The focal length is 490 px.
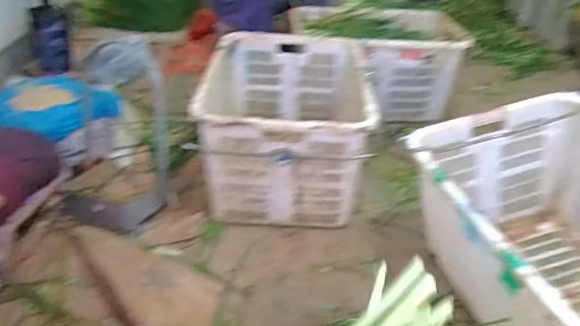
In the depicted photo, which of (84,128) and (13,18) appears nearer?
(84,128)

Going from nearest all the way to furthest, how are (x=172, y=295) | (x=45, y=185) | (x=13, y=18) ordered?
1. (x=172, y=295)
2. (x=45, y=185)
3. (x=13, y=18)

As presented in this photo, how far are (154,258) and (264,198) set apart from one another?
0.322 m

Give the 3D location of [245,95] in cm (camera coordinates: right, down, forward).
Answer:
(-16.0, -24.5, 178.2)

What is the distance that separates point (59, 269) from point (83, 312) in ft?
0.565

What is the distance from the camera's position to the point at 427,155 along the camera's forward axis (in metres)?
1.114

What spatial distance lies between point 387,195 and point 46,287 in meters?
0.989

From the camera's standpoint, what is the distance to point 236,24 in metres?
2.236

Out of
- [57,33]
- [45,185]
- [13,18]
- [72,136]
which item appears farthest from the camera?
[13,18]

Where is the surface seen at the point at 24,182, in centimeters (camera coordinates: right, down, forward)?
(-61.9, 4.6, 116.4)

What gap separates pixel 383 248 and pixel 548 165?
506mm

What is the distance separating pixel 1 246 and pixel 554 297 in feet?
3.522

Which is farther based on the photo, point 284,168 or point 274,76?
point 274,76

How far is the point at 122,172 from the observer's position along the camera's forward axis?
159.9cm

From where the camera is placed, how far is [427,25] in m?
2.206

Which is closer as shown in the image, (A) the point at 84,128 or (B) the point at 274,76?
(A) the point at 84,128

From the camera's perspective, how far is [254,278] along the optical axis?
1251mm

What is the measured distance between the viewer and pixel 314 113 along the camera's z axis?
1.842 m

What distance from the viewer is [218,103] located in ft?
5.447

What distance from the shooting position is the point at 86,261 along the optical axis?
1.242 meters

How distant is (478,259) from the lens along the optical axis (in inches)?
38.28

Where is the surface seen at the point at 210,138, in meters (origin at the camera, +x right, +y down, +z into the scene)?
(-0.198, -0.061, 1.229)

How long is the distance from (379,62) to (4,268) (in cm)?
127.5
